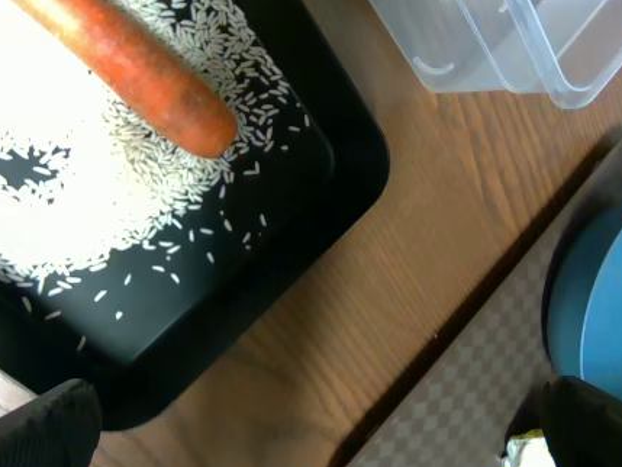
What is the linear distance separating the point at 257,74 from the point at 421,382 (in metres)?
0.225

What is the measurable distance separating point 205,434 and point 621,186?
37.9 cm

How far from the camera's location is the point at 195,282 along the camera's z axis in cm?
24.2

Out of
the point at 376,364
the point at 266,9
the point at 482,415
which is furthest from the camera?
the point at 482,415

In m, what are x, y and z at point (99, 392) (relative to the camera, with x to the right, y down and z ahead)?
(-0.098, 0.073, 0.218)

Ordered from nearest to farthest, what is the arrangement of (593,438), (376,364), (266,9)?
(593,438)
(266,9)
(376,364)

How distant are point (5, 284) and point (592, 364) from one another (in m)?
0.445

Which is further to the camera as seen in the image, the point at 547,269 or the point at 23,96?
the point at 547,269

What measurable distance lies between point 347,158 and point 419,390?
172 millimetres

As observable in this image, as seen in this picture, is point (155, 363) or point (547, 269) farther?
point (547, 269)

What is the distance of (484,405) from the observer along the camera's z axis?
357 mm

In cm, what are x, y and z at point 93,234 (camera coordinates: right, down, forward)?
(-9.9, 0.0, 21.5)

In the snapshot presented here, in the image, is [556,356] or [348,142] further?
[556,356]

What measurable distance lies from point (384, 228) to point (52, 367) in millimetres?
191

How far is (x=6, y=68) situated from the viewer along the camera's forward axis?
0.623 ft

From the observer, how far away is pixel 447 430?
1.125 ft

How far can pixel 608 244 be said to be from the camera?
333 mm

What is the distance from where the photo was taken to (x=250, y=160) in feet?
0.797

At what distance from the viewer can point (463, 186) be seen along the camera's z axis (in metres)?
0.316

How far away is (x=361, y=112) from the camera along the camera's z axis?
226 millimetres

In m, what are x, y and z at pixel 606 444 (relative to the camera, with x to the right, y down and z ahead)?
(0.048, 0.034, 0.075)

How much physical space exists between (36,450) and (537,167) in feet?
1.168

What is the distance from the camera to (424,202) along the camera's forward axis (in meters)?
0.304
